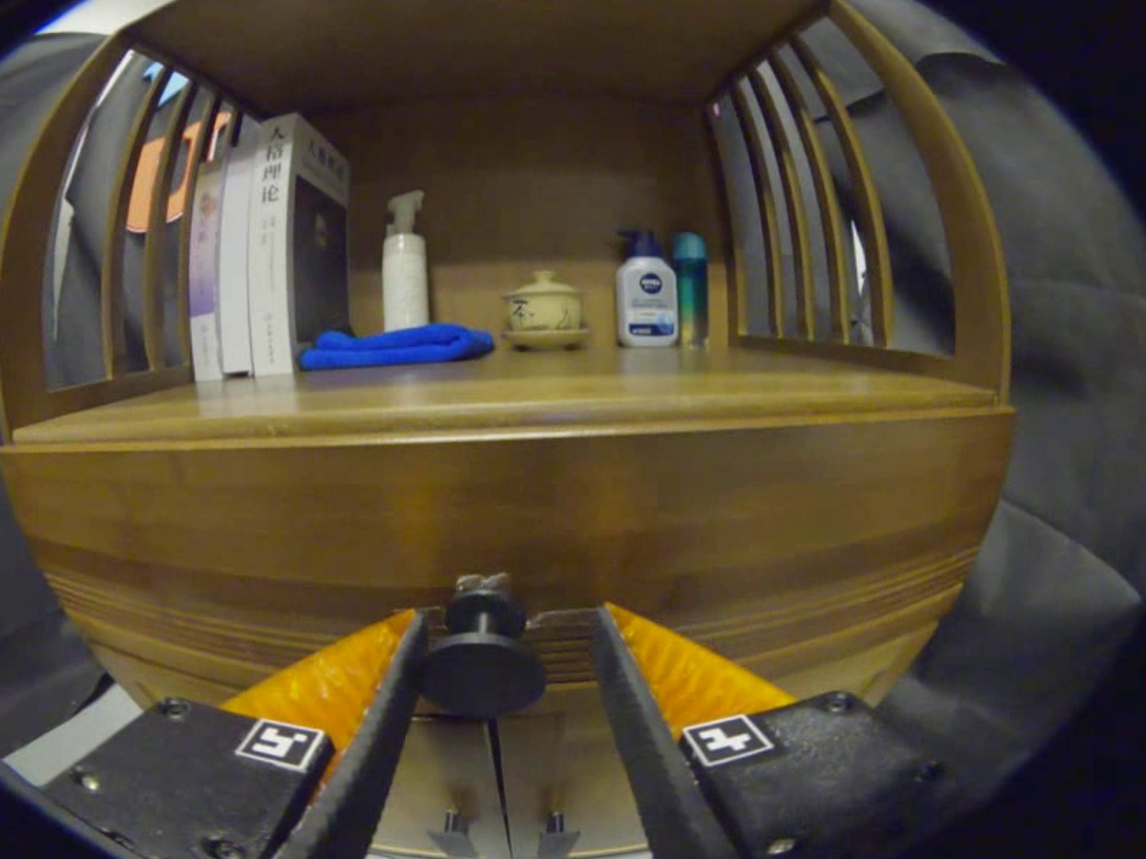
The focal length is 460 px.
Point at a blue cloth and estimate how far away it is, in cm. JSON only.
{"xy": [436, 342], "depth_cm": 33.6}
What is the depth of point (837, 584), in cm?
14.8
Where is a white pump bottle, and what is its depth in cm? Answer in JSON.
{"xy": [404, 249], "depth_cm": 41.1}
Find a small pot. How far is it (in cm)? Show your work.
Pixel: (545, 302)
Edges: (506, 302), (581, 299)
Size in pixels = sqrt((581 - 506)**2 + (302 - 299)**2) = 75 px
Real size ~ 6.7 cm
Depth = focal length * real size / size in pixels = 460 * 6.7 / 75 = 41.1 cm
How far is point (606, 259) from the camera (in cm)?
45.5
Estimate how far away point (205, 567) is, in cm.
14.6
